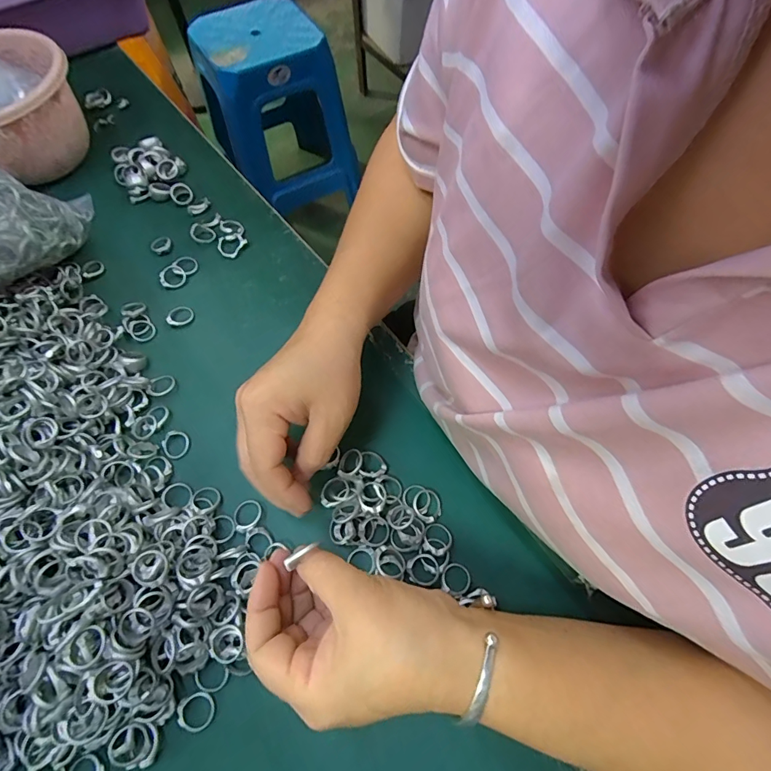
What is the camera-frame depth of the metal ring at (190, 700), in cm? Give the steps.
Edge pixels: (196, 692), (196, 733)
Actual size across the line of sight ≈ 2.5 cm
Size in the image = 733 - 692 = 41 px
Focal length ≈ 420 px
Distance = focal length · actual size / size in the image = 420 · 2.5 / 41 = 25.6 cm
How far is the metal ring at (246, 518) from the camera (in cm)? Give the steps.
Edge pixels: (246, 500), (246, 532)
Actual size across the line of sight ≈ 2.2 cm
Size in the image = 532 - 500 = 32 px
Distance = focal length · actual size / size in the image = 420 · 2.2 / 32 = 28.9 cm
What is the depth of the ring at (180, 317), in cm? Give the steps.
Edge pixels: (166, 317), (194, 317)
Actual size across the line of sight ≈ 2.6 cm
Size in the image = 194 - 166 = 28 px
Distance = focal length · actual size / size in the image = 420 · 2.6 / 28 = 39.0 cm
